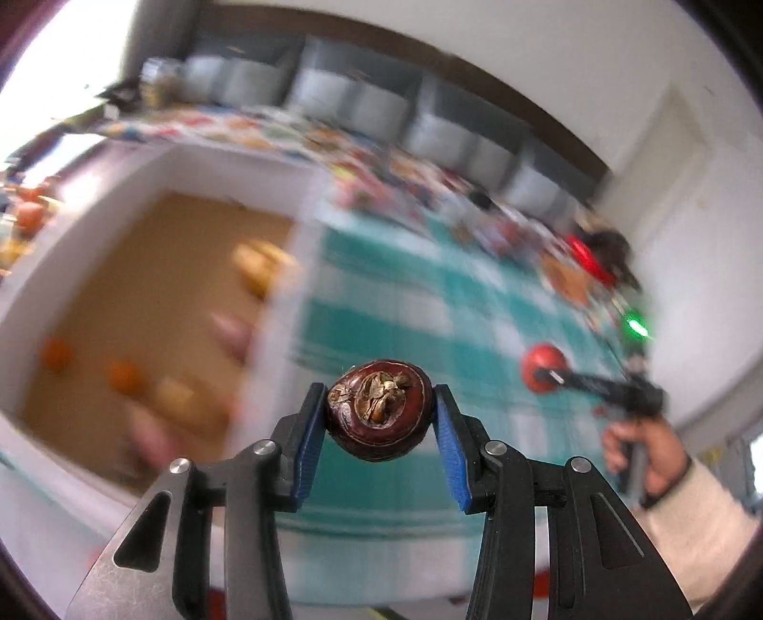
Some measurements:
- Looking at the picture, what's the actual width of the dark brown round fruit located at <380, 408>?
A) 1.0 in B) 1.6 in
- B)
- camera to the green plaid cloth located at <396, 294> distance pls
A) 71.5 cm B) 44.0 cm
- B)
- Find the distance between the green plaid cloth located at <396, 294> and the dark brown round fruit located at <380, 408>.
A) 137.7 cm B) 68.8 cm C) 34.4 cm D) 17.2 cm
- C)
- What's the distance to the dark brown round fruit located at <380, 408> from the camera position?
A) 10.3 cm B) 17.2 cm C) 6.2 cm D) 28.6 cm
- A)
